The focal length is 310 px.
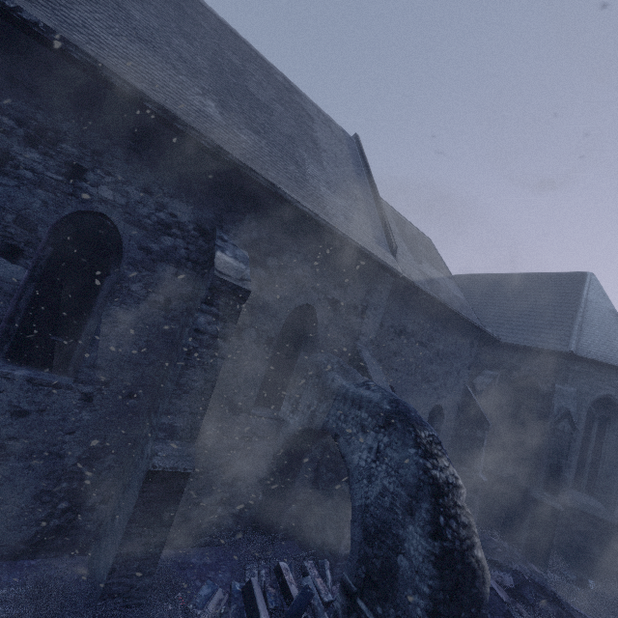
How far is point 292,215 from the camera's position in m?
6.85

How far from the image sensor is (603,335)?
12219mm

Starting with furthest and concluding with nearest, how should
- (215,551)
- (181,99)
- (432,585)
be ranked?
(215,551) → (181,99) → (432,585)

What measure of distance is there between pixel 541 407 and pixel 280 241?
12.2 meters

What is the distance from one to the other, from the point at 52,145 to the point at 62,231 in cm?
125

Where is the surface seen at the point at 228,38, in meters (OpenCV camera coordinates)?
(-2.41, -8.08, 9.22)

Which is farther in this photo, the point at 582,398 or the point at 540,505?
the point at 582,398

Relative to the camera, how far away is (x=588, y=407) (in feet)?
37.2

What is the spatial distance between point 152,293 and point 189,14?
26.3 ft

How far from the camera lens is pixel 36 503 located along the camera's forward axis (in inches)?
185

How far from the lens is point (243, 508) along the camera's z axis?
6.63 meters

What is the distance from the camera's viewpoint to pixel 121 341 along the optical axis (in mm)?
5184

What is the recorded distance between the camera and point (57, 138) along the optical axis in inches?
180

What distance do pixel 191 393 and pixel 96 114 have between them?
459cm

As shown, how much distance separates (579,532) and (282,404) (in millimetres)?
11379

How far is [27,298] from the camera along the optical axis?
479cm

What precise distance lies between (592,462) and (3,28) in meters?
18.6

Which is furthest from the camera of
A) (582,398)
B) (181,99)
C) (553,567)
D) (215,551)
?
(582,398)

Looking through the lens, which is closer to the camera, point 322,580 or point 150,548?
point 150,548

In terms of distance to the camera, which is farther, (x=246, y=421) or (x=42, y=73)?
(x=246, y=421)

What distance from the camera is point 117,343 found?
16.9 ft

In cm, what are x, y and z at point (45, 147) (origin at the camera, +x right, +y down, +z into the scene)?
(-384, -236, 451)

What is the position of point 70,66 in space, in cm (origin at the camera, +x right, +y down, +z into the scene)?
(-356, -362, 460)
